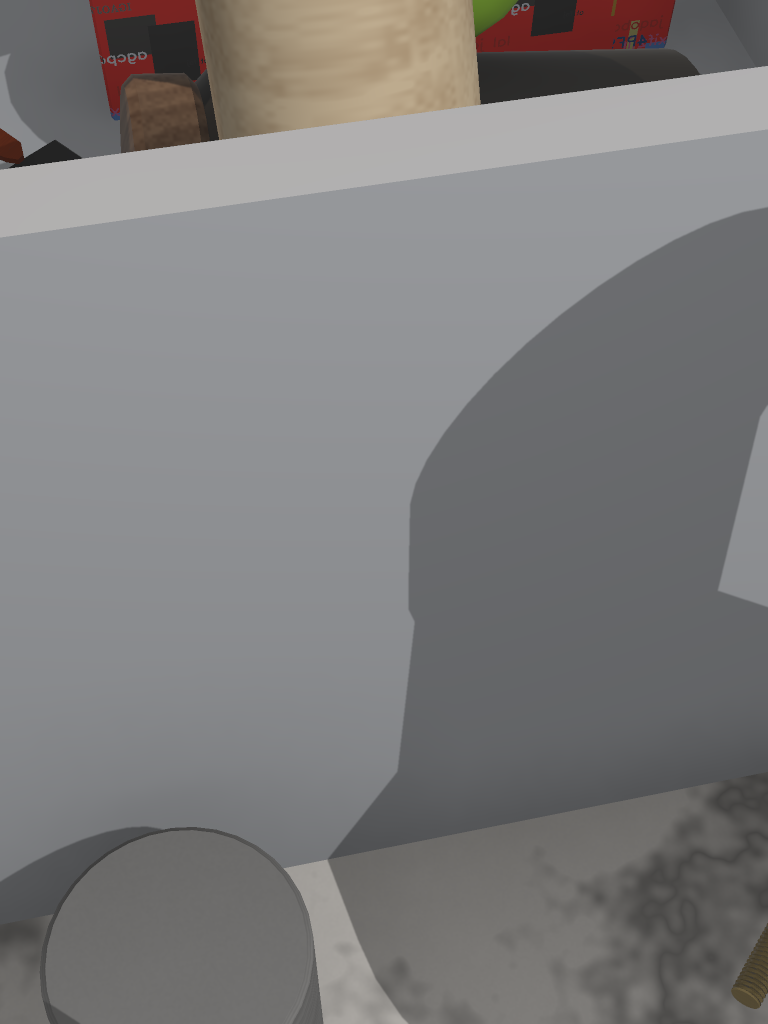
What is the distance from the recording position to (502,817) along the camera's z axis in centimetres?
28.7

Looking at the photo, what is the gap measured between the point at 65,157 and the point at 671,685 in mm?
224

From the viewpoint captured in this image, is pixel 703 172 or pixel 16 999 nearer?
pixel 703 172

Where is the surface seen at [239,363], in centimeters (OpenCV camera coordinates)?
(-1.7, -1.8, 16.8)

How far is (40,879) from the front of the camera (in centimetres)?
26.6

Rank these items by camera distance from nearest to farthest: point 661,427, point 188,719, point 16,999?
point 661,427 < point 188,719 < point 16,999

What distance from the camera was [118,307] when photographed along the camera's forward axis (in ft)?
0.517

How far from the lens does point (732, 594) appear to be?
236mm

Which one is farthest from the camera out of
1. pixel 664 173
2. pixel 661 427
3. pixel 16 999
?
pixel 16 999

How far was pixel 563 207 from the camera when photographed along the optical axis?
0.160 meters

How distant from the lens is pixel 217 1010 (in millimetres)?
221

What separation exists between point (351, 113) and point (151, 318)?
0.305 ft

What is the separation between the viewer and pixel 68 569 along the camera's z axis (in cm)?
19.3

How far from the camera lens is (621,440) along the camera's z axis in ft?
0.643

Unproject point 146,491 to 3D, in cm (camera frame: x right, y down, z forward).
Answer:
(-3.1, -0.3, 18.3)

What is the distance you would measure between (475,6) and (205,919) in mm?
183

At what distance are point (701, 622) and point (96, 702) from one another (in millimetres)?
101

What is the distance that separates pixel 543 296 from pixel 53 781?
0.123 meters

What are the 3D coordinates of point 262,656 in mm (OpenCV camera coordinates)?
(-19, 22, 221)

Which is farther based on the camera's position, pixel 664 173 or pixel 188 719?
pixel 188 719

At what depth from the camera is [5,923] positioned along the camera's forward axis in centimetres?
27.8

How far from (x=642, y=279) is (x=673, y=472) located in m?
0.041
